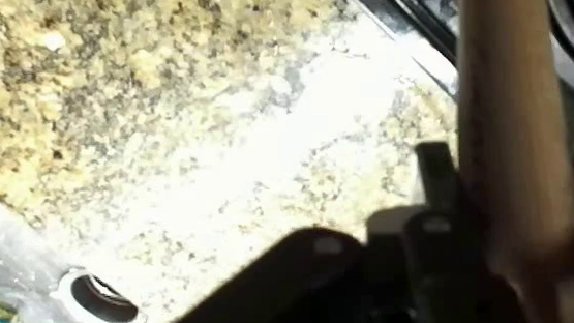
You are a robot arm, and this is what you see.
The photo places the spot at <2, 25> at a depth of 20.9 inches.
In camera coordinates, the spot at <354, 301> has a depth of 4.7 inches.
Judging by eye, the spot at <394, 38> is 15.0 inches from the camera.
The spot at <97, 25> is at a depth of 20.0 inches.
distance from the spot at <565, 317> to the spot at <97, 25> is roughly 16.9 inches
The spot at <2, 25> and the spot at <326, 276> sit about 18.7 inches from each other.
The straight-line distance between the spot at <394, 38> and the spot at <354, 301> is 11.0 inches.
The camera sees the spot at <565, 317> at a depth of 5.3 inches.
